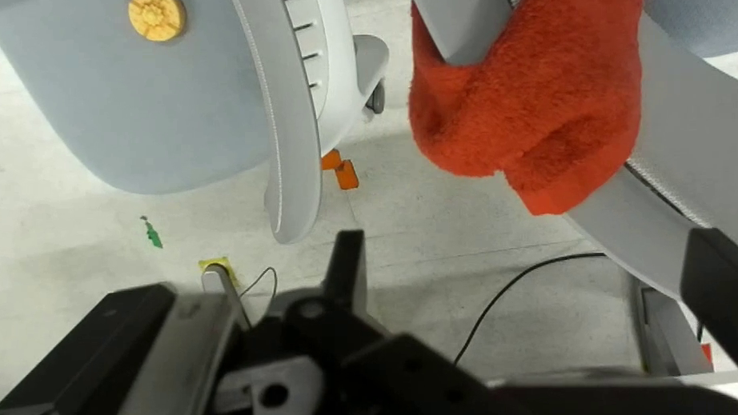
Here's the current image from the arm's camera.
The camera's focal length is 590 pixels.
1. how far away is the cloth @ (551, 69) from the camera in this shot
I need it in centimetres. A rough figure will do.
26 cm
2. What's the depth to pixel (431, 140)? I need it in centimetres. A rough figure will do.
29 cm
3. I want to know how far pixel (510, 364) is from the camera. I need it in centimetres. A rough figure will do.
153 cm
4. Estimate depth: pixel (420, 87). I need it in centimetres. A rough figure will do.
30 cm
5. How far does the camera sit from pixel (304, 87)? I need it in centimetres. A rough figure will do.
39 cm
